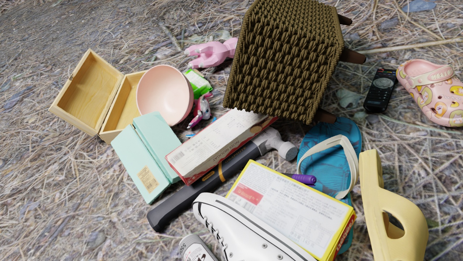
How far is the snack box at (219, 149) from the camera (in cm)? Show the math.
Endpoints: (185, 183), (277, 116)
Real size ≈ 23.6 cm
Apparent size = √((277 - 185)² + (183 - 116)²) = 114 px
Focal length ≈ 330 px
Distance = focal length × real size / apparent size = 330 × 23.6 / 114 = 68.3 cm
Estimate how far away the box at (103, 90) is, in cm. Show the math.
Endpoints: (144, 70), (103, 140)
Real size ≈ 22.1 cm
Apparent size = √((144 - 103)² + (140 - 70)²) = 81 px
Distance = focal length × real size / apparent size = 330 × 22.1 / 81 = 90.0 cm
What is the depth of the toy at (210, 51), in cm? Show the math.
Endpoints: (184, 52), (237, 42)
Real size ≈ 15.5 cm
Apparent size = √((237 - 184)² + (52 - 42)²) = 54 px
Distance = focal length × real size / apparent size = 330 × 15.5 / 54 = 94.7 cm
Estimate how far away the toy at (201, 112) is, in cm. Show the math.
Endpoints: (210, 92), (187, 128)
Real size ≈ 10.7 cm
Apparent size = √((210 - 187)² + (128 - 92)²) = 43 px
Distance = focal length × real size / apparent size = 330 × 10.7 / 43 = 82.1 cm
